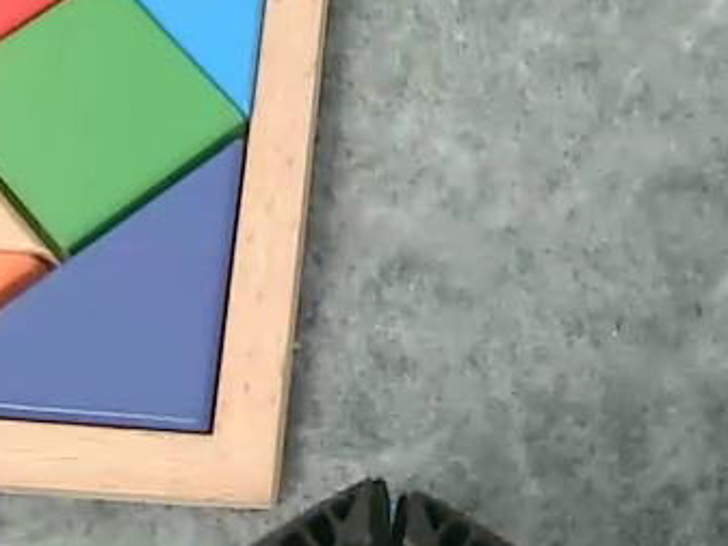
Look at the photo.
How far is the point at (111,395) to the point at (74,518), in millimetres? Reply in plain English.
The segment joining the point at (111,395) and the point at (74,518) has a length of 20 millimeters.
Is distance camera to the point at (414,178) smaller than 220 millimeters?
yes
What is the depth value of the point at (575,193), in millimetres? Reply in plain English.
The camera is separated from the point at (575,193) by 164 millimeters.
Give an estimate of the distance between the point at (410,165) and the point at (575,193). In millimetres, please. Reply in plain English.
The vector from the point at (410,165) to the point at (575,193) has a length of 28 millimeters.
Tell me the distance from the viewpoint to the point at (135,341). In millimetres, please. Reply in plain English.
In this image, the depth of the point at (135,341) is roughly 152 millimeters.
The point at (414,178) and the point at (16,5): distance, in millimetres? Reply in plain English.
The segment joining the point at (414,178) and the point at (16,5) has a length of 69 millimeters.
From this vantage point, how far off is the point at (111,395), in millimetres? Reply in plain English.
The photo places the point at (111,395) at a depth of 149 millimeters.
Work out how far the point at (410,165) is from the camera's viewpoint. In millimetres, please. Reply in plain English.
The point at (410,165) lies at roughly 166 millimeters from the camera.
